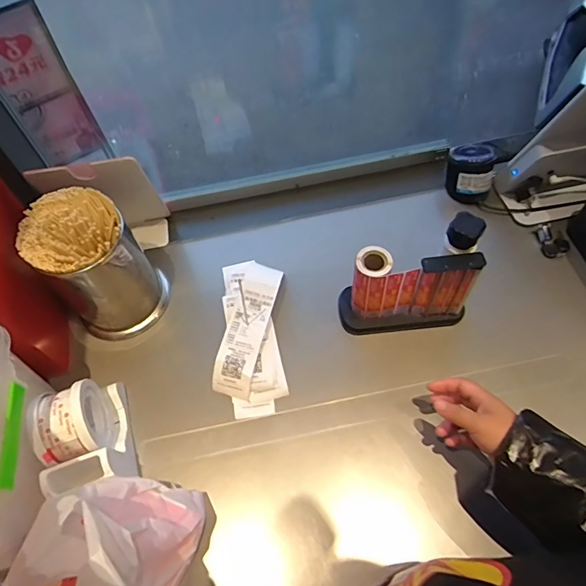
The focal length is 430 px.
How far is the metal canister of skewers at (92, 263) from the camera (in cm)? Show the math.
Opposite edges: (37, 199), (153, 324)
Actual size ≈ 25.0 cm
Size in pixels = √((153 − 37)² + (324 − 199)²) = 171 px
Distance from the camera = focal length × actual size ÷ size in pixels = 430 × 25.0 ÷ 171 = 62.9 cm
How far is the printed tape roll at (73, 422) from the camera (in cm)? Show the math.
Opposite edges: (31, 439), (113, 408)
Actual size ≈ 11.0 cm
Size in pixels = √((113 − 31)² + (439 − 408)²) = 88 px
Distance from the camera = focal length × actual size ÷ size in pixels = 430 × 11.0 ÷ 88 = 53.8 cm
